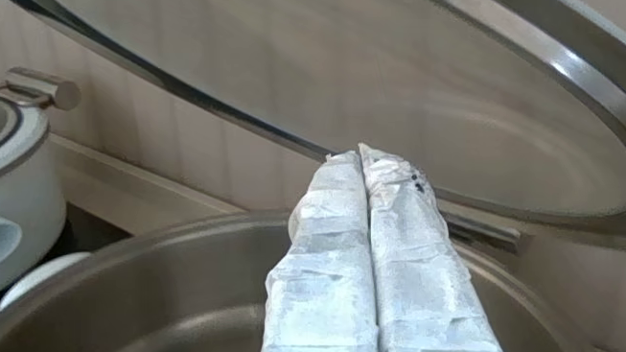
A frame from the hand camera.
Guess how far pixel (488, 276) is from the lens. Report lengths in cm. Approximately 36cm.
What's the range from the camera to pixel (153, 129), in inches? Approximately 27in.
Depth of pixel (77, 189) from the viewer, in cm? Approximately 70cm.
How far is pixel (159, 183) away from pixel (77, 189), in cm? Approximately 10cm.
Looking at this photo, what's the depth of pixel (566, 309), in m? Approximately 0.42m.
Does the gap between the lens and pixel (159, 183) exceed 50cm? Yep.
